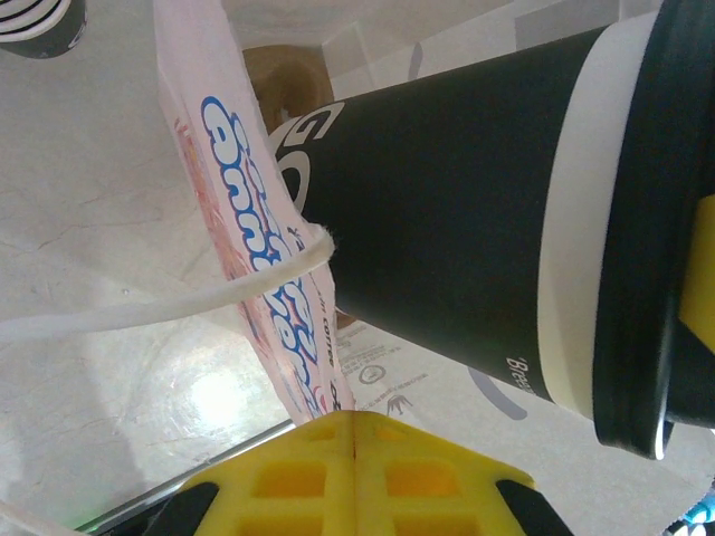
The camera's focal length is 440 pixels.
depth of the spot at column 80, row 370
344 mm
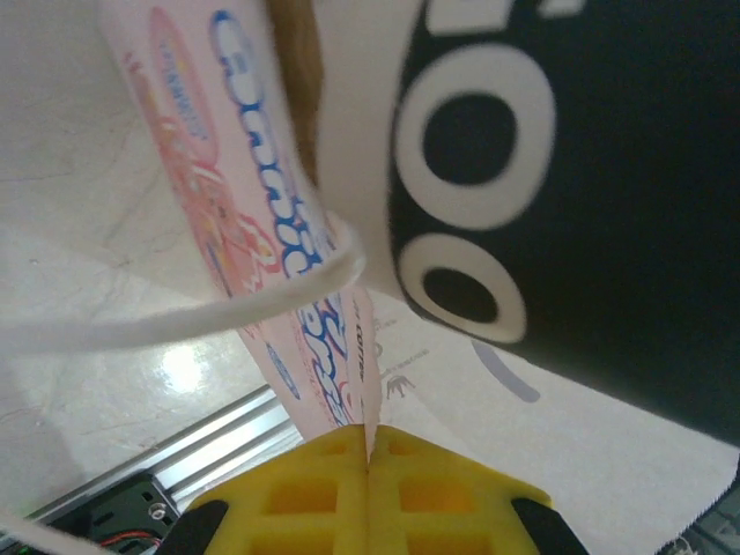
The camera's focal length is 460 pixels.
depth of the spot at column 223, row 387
387 mm
